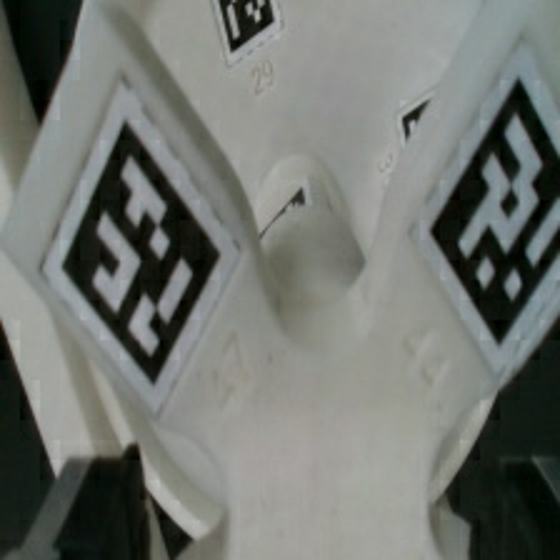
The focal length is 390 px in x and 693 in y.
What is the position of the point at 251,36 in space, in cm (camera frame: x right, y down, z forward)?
(-1.4, -5.8, 16.9)

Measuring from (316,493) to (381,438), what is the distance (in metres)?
0.015

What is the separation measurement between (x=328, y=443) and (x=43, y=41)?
0.169 m

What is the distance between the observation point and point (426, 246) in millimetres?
69

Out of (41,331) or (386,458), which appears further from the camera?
(41,331)

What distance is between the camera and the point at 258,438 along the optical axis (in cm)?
8.0

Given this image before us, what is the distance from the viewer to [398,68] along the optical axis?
0.171 m

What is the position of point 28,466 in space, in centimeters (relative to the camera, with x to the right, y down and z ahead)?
(-13.7, 5.8, 21.3)

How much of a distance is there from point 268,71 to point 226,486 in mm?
118

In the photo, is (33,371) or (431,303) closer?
(431,303)

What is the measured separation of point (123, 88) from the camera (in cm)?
6.4

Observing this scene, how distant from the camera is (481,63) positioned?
0.064 meters

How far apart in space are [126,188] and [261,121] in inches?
4.49

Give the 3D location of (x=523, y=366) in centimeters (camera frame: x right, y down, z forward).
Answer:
(12.2, 2.6, 20.1)

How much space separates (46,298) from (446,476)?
184 millimetres

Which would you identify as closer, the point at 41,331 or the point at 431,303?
the point at 431,303

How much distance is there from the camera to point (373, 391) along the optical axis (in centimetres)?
7.7

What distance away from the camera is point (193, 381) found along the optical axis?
0.247ft

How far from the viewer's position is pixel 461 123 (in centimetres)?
6.5

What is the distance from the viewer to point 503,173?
0.219ft
